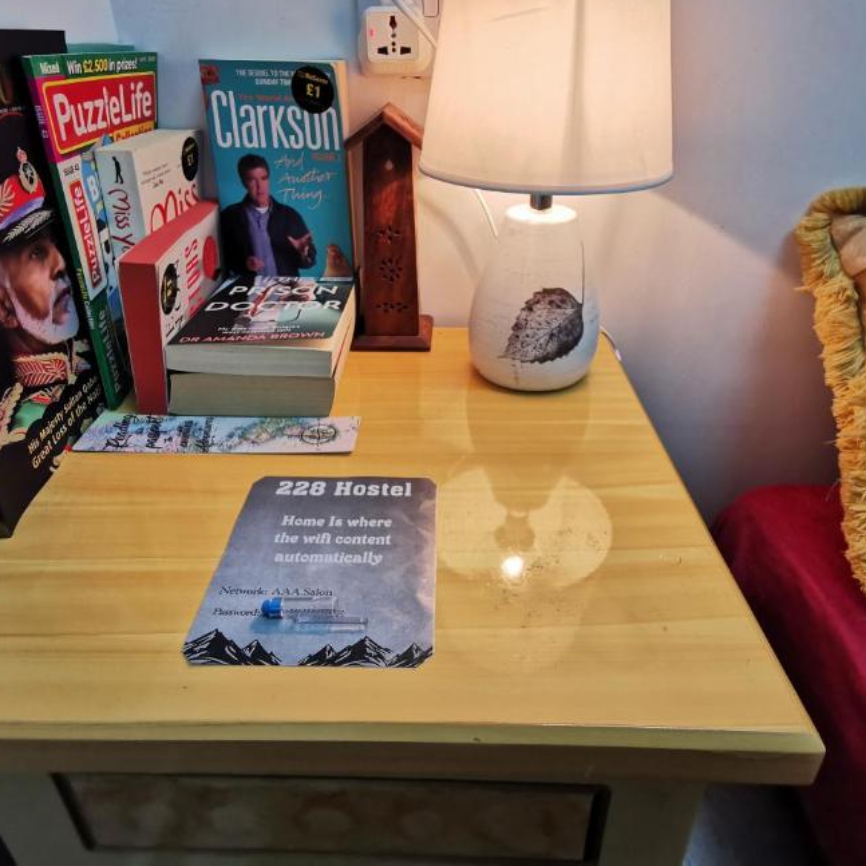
the map bookmark card @ <218, 434> len: 18.9 centimeters
